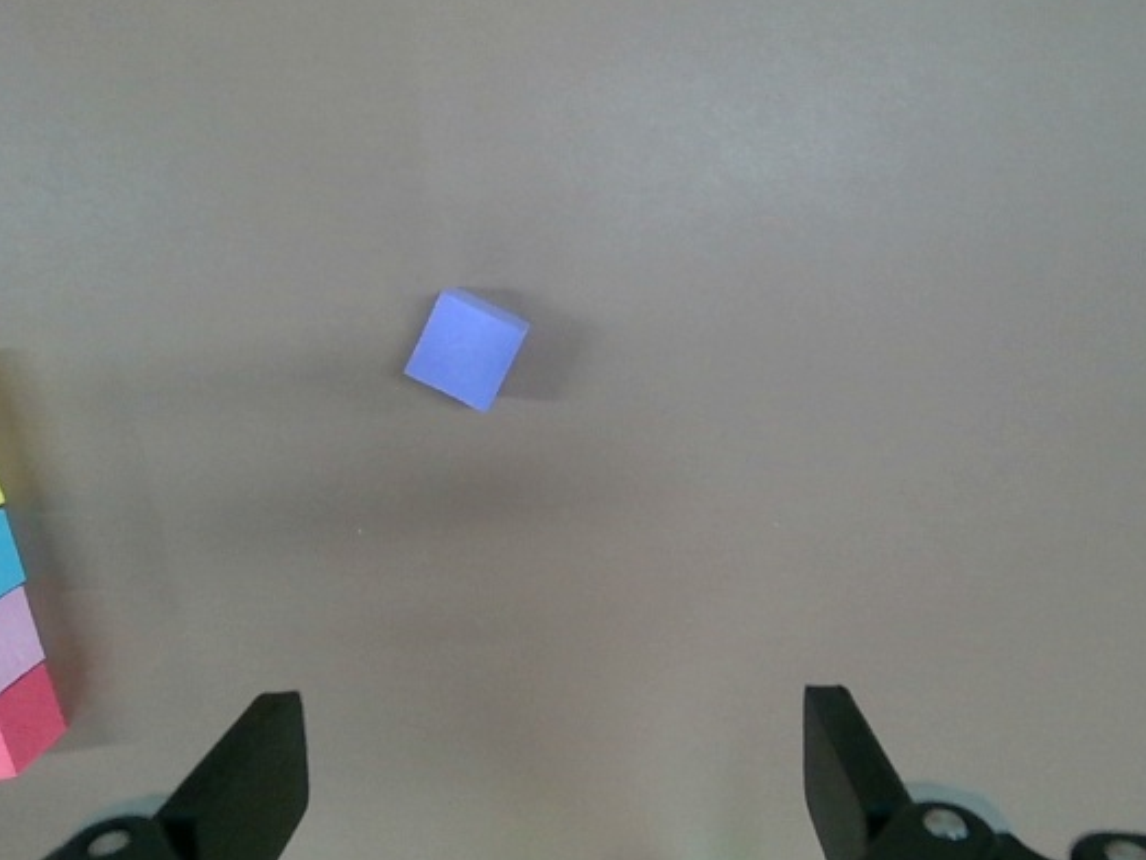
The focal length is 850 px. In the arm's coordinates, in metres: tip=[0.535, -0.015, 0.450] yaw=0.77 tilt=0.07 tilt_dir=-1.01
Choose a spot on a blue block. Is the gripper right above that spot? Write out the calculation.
Blue block: at (471, 338)
Going straight down, the gripper lands at: (598, 364)
Error right in the picture ≈ -0.081 m
Error up in the picture ≈ 0.027 m
Picture right, in the arm's axes = (cos(yaw), sin(yaw)) = (cos(0.77), sin(0.77)) = (0.718, 0.696)
Picture up, in the arm's axes = (-sin(yaw), cos(yaw)) = (-0.696, 0.718)
Move = error right * picture right + error up * picture up = -0.081 * (0.718, 0.696) + 0.027 * (-0.696, 0.718) = (-0.077, -0.037) m
New position = tip + move = (0.535, -0.015) + (-0.077, -0.037) = (0.458, -0.052) m
Distance to move = sqrt((-0.077)^2 + (-0.037)^2) = 0.085 m
Lined up (within 0.02 m)? 0.085 >= 0.02, so no
